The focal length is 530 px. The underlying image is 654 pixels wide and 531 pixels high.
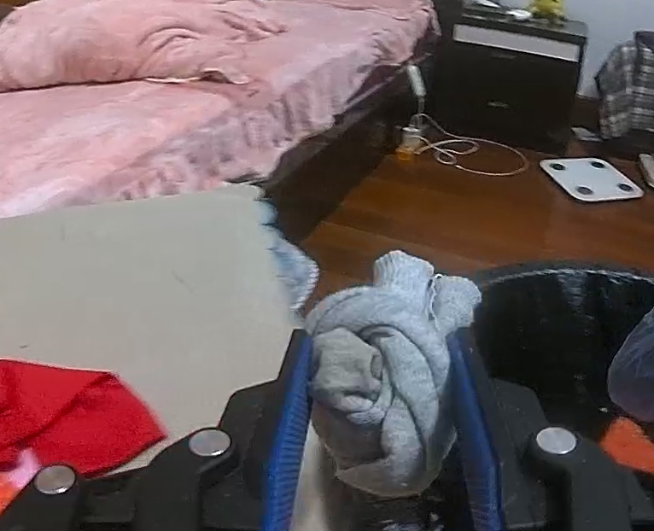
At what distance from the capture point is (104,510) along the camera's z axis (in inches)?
2.70

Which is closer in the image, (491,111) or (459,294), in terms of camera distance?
(459,294)

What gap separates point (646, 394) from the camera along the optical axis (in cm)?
16.9

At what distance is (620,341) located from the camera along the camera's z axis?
1.222 feet

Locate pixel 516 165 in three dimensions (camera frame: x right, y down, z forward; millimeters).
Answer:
(661, -346, 1727)

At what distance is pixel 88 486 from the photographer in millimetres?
73

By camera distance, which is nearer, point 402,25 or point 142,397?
point 142,397

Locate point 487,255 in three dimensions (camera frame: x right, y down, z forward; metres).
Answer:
(0.409, -0.021, 1.303)

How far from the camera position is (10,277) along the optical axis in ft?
1.307

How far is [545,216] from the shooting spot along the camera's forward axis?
4.755ft

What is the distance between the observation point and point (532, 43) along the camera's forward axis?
1611 millimetres

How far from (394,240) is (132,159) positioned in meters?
0.762

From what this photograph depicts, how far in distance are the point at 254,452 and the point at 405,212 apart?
1427 mm

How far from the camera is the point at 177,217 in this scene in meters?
0.483

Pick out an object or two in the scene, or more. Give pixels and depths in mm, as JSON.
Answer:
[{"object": "balled grey sock", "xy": [389, 377], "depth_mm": 113}, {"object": "black trash bin", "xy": [560, 310], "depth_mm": 374}]

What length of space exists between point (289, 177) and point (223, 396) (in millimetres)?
884

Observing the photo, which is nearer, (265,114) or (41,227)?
(41,227)

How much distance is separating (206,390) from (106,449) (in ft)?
0.250
